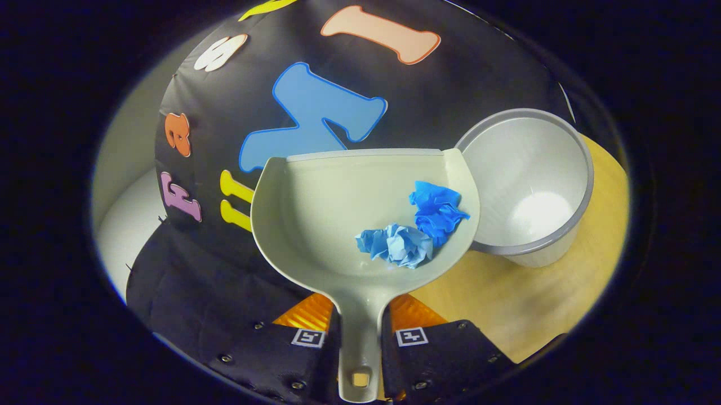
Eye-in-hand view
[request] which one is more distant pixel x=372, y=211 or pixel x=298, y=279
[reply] Pixel x=372, y=211.
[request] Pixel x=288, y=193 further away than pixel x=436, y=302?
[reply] No.
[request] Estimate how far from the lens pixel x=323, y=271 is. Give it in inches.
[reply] 5.8 inches.
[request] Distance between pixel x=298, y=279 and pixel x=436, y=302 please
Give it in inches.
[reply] 16.4 inches.
